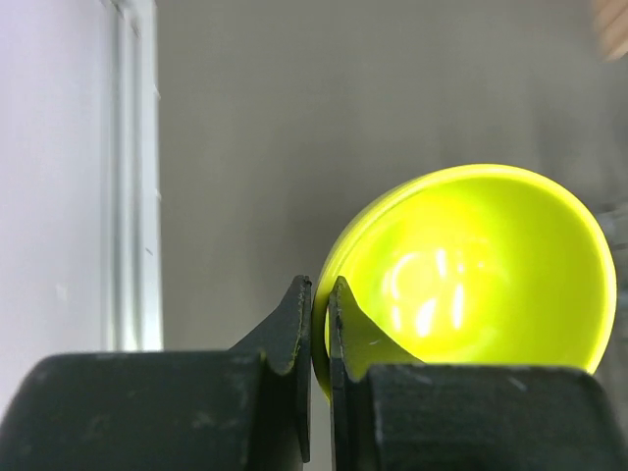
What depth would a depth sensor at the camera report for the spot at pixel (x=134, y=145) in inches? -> Somewhere near 13.9 inches.
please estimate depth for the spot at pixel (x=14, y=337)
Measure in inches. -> The camera is 11.0 inches from the spot at pixel (x=14, y=337).
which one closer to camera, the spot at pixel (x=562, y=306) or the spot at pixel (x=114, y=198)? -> The spot at pixel (x=562, y=306) is nearer.
